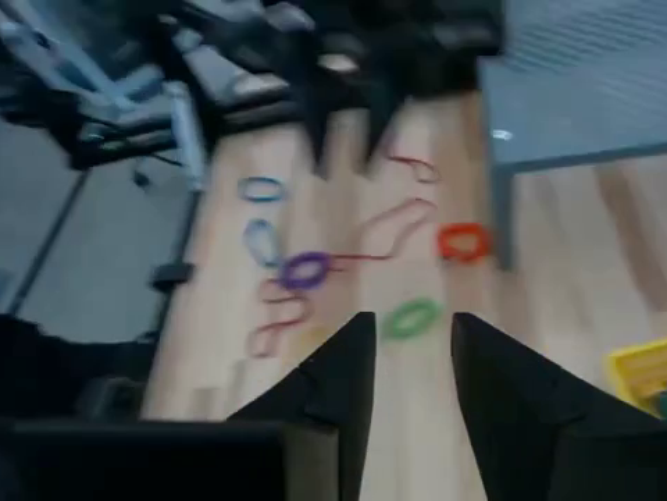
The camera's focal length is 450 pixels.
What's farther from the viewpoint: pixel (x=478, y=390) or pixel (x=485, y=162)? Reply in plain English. I think pixel (x=485, y=162).
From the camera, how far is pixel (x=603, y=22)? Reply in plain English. That's 14.8 inches.
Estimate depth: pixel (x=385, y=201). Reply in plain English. 21.4 inches or so.
